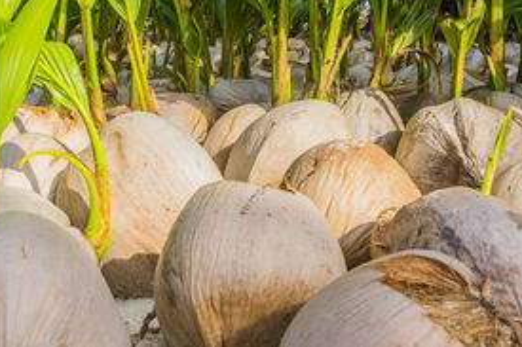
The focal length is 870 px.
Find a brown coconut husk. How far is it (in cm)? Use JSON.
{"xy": [139, 194], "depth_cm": 110.3}
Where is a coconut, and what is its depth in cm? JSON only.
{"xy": [500, 260], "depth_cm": 85.5}
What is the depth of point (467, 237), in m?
0.885
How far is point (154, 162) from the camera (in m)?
1.139
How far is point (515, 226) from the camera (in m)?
0.888
